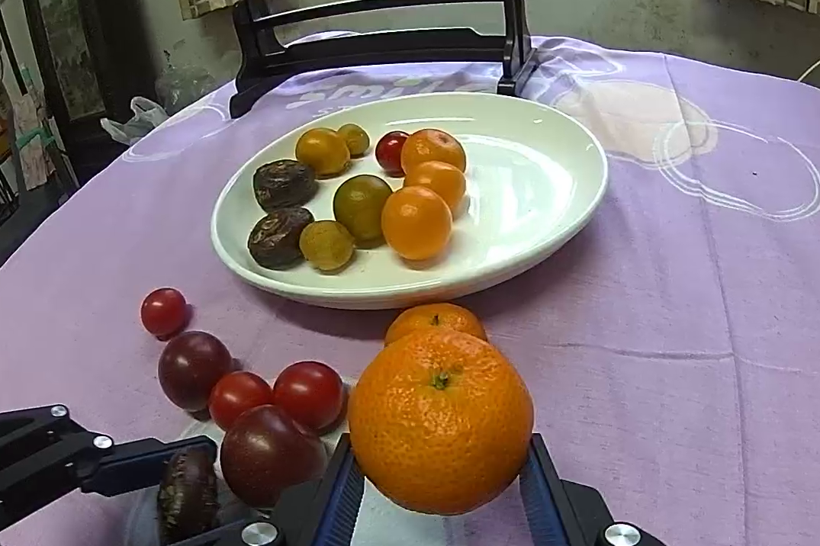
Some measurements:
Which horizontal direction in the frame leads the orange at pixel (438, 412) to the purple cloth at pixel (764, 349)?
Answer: right
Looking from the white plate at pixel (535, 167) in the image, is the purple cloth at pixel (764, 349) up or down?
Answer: down
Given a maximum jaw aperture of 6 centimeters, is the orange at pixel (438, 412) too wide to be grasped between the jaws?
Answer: no
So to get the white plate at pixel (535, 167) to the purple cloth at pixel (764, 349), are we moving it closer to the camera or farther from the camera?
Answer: closer
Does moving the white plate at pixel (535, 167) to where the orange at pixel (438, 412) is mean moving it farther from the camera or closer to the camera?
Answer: closer
